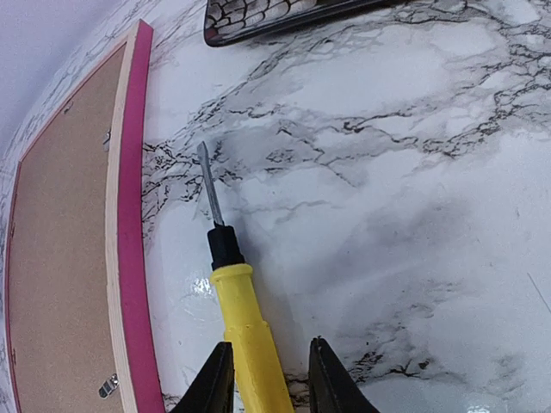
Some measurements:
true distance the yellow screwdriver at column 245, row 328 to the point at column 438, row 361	7.5 centimetres
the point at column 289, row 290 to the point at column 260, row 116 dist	8.8 centimetres
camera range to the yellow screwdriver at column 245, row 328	10.8 centimetres
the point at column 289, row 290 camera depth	12.0 centimetres
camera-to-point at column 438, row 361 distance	8.5 centimetres
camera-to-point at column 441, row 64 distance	10.9 centimetres
